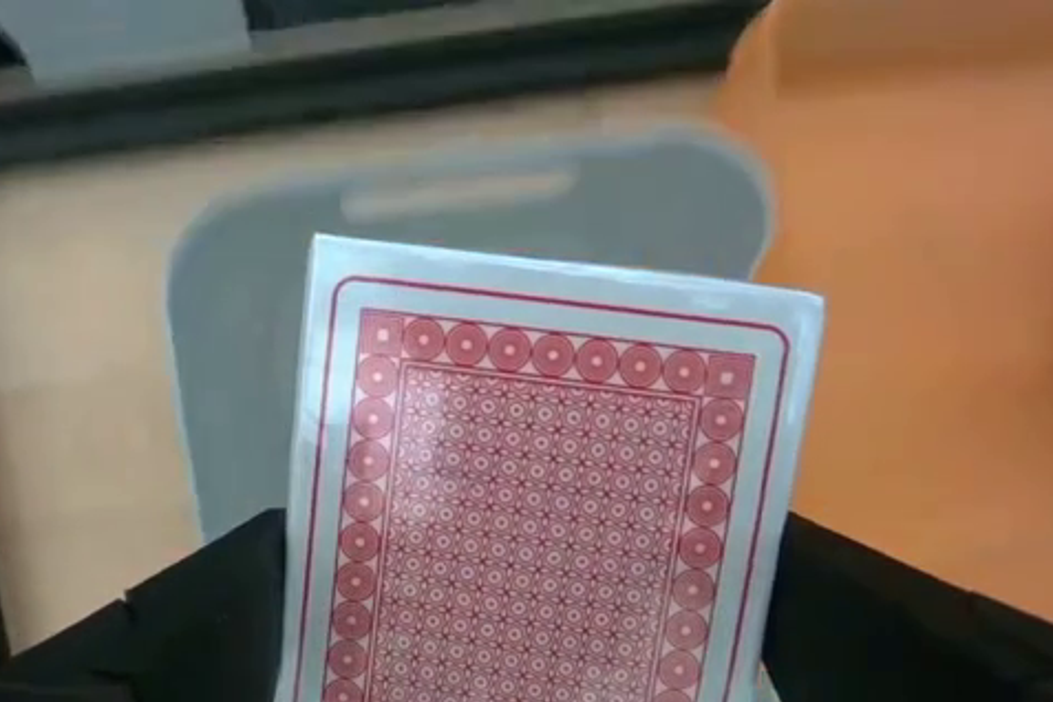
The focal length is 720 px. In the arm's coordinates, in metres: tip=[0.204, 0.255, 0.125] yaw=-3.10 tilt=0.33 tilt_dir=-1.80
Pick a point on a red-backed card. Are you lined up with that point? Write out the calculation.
Red-backed card: pixel (555, 407)
Spot straight below the gripper: (515, 529)
Gap right in the image ≈ 0.002 m
Gap up in the image ≈ 0.019 m
Image right, in the arm's axes = (cos(yaw), sin(yaw)) = (cos(-3.10), sin(-3.10)) = (-0.999, -0.042)
Image up, in the arm's axes = (-sin(yaw), cos(yaw)) = (0.042, -0.999)
Move = gap right · image right + gap up · image up = 0.002 · (-0.999, -0.042) + 0.019 · (0.042, -0.999) = (-0.001, -0.019) m
New position = tip + move = (0.204, 0.255) + (-0.001, -0.019) = (0.203, 0.236) m
Length of the move = √((-0.001)² + (-0.019)²) = 0.019 m
Lined up (within 0.02 m)? 0.019 < 0.02, so yes
